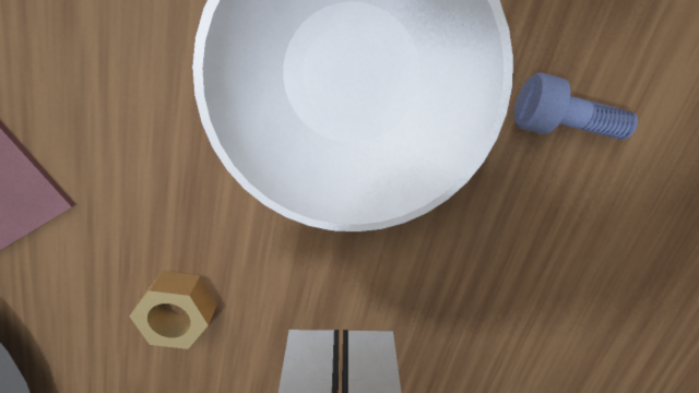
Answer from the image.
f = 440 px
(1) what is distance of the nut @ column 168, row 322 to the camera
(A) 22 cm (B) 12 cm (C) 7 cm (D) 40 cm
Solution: (A) 22 cm
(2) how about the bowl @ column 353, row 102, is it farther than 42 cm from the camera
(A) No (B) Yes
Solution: (A) No
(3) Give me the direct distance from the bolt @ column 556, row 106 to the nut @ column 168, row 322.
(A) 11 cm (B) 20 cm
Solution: (B) 20 cm
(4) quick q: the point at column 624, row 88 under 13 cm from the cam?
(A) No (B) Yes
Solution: (A) No
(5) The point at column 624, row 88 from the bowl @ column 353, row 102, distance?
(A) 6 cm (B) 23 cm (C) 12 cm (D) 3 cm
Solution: (C) 12 cm
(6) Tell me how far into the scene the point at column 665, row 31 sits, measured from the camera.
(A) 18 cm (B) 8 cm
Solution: (A) 18 cm
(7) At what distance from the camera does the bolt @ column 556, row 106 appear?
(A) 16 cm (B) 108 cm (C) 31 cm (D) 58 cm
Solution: (A) 16 cm
